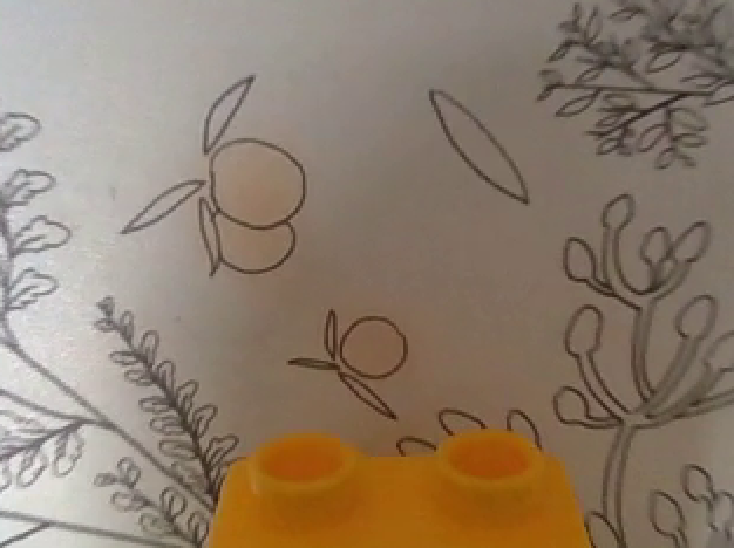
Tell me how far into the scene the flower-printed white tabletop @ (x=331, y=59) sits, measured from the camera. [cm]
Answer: 8.5 centimeters.
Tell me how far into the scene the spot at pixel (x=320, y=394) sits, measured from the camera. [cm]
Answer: 9.6 centimeters.
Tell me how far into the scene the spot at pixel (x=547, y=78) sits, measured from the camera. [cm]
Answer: 8.5 centimeters.
